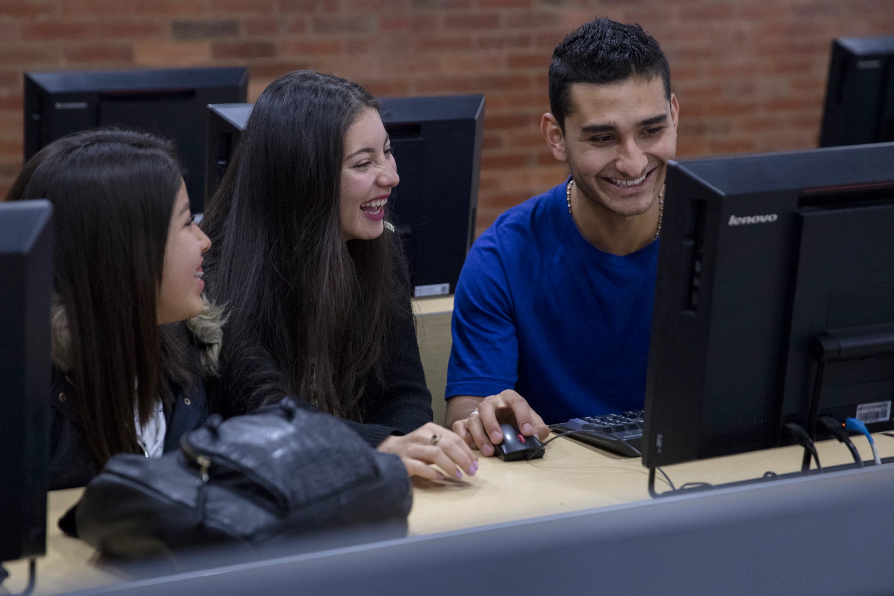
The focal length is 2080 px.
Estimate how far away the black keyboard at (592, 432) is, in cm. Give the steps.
Edges: (549, 426), (642, 426)
True size ~ 16.1 cm
Size in the image = 642 - 549 = 93 px
Depth = focal length * true size / size in the image = 2080 * 16.1 / 93 = 360.1 cm
